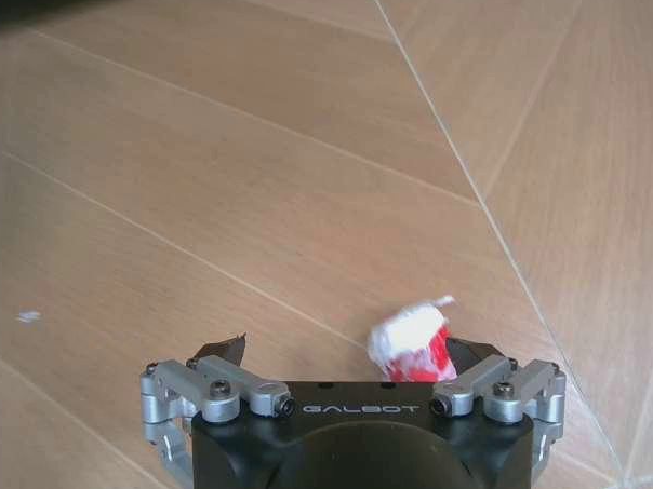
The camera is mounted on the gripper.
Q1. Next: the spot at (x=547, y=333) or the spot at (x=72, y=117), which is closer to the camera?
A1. the spot at (x=547, y=333)

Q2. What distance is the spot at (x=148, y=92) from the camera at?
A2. 42.3 centimeters

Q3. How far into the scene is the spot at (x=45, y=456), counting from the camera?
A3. 28.4 centimeters

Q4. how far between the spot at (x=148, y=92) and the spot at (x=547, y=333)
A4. 41.5 centimeters

